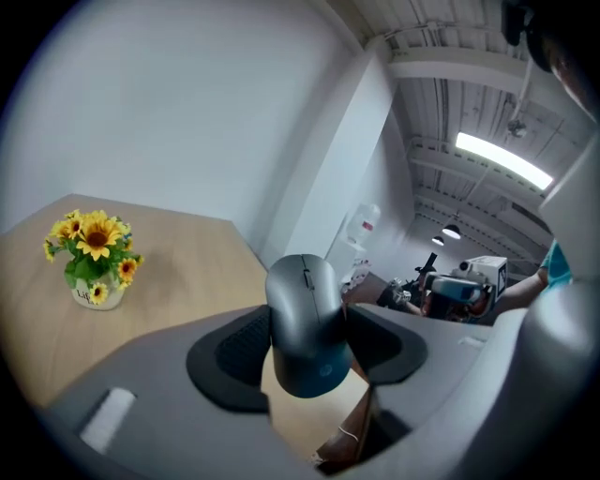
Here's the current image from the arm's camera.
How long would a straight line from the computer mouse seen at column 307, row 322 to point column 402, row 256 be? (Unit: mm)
About 5644 millimetres.

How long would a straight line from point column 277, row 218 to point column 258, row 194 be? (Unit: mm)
About 229 millimetres.

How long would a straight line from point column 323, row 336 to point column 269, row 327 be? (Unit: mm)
About 42 millimetres.

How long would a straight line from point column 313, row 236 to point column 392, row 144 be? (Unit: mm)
About 1968 millimetres.

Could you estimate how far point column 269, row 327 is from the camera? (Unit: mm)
About 99 millimetres.

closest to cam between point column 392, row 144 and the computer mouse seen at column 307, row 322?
The computer mouse seen at column 307, row 322.

